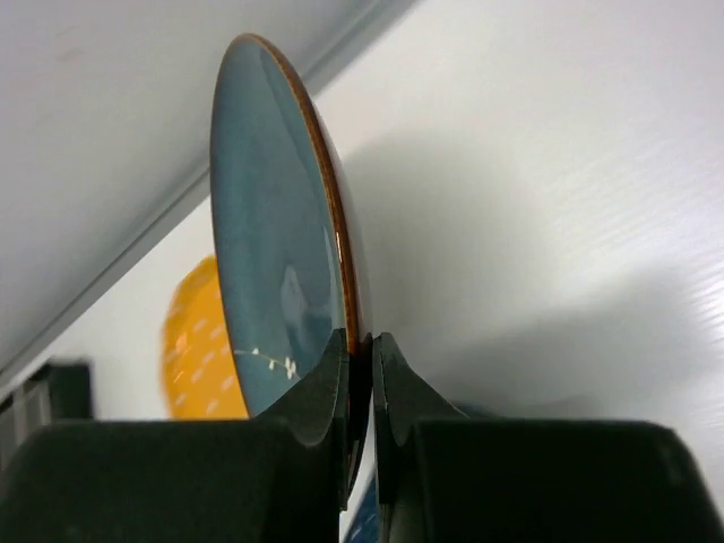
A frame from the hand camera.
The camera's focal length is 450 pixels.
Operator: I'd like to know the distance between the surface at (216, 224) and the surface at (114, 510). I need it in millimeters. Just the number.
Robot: 247
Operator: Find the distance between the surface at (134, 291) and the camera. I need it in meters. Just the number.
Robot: 0.510
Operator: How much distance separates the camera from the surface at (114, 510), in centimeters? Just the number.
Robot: 3.0
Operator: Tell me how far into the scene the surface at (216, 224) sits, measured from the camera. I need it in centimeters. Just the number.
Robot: 26.1
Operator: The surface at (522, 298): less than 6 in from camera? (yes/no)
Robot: No.
